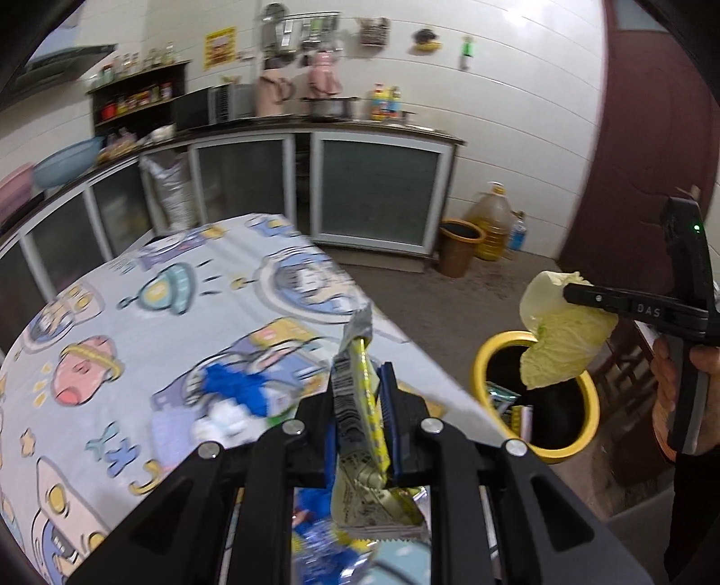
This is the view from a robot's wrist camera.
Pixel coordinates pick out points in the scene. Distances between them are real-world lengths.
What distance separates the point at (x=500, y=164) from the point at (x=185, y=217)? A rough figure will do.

2056 mm

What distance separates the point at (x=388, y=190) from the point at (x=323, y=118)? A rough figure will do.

468 mm

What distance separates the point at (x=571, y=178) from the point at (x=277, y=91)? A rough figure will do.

2028 mm

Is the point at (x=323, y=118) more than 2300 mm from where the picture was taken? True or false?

false

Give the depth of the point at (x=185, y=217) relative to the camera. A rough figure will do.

1425 mm

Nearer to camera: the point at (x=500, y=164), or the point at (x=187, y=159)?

the point at (x=187, y=159)

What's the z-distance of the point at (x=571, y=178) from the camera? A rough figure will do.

1397 mm

